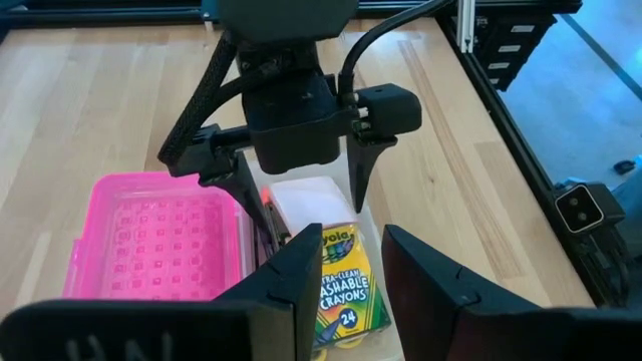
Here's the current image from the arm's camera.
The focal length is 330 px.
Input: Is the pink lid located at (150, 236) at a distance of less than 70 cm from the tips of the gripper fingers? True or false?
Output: True
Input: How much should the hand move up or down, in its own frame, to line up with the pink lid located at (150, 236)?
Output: 11.1 cm down
